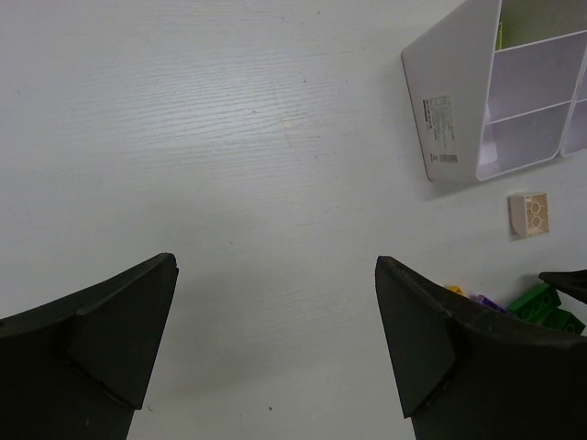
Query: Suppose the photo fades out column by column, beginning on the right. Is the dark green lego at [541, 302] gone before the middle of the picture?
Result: yes
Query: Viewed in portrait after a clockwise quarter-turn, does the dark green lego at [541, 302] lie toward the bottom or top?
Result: bottom
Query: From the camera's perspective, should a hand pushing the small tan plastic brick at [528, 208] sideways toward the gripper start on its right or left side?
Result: right
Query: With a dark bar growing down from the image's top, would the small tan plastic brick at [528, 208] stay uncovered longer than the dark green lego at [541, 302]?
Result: no
